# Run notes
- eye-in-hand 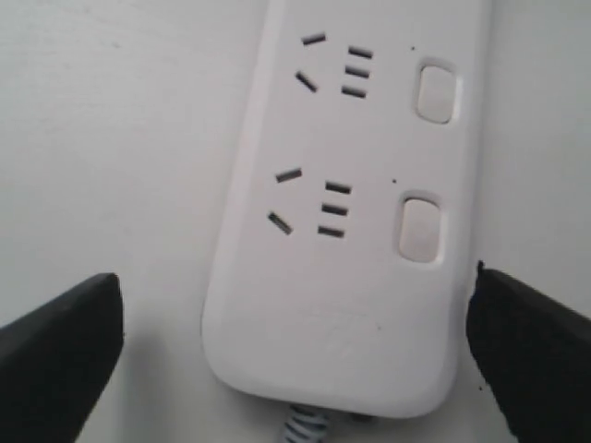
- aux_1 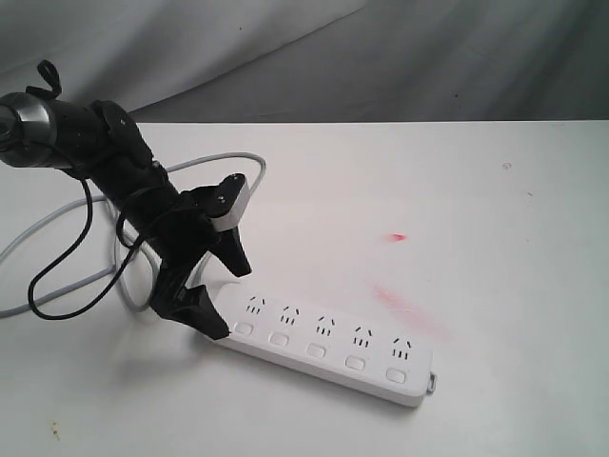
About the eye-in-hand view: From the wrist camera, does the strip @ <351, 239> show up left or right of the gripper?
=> I'm going with right.
